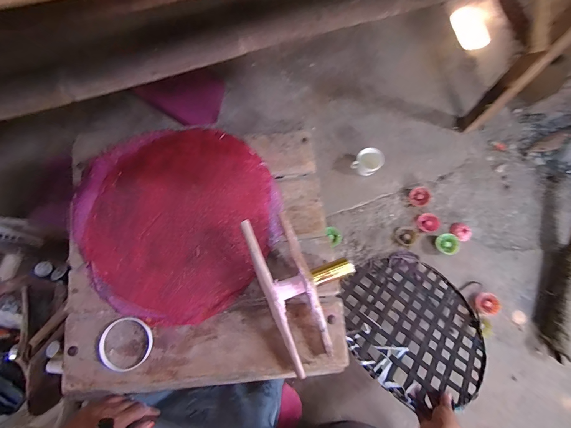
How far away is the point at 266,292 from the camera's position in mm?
490

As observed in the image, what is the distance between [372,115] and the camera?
3.374 ft

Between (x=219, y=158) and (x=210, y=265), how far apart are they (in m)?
0.223

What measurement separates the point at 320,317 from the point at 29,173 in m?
1.138

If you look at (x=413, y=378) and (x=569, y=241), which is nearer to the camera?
(x=413, y=378)

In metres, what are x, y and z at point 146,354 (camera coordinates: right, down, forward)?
(-0.251, 0.254, 0.511)

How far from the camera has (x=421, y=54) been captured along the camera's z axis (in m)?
1.078

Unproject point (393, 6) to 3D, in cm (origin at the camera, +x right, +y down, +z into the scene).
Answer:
(25.5, -48.8, 66.6)

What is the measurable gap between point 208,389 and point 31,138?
42.05 inches

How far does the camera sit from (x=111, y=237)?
559 millimetres

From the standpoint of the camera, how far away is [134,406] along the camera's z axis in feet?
1.453

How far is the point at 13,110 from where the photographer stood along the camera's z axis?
0.610 m

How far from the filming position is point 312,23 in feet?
2.127

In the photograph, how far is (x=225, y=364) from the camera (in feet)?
1.715

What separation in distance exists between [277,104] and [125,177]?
61.1 centimetres

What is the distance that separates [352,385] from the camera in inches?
31.86

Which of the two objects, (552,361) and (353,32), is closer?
(552,361)

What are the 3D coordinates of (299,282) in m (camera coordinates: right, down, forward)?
(0.024, 0.122, 0.504)

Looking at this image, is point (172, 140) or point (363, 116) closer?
point (172, 140)

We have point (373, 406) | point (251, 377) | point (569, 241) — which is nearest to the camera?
point (251, 377)

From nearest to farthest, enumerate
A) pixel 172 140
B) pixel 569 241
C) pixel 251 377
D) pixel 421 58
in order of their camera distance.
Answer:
pixel 251 377 < pixel 172 140 < pixel 569 241 < pixel 421 58

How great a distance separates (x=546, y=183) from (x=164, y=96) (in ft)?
4.465

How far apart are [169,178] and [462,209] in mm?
910
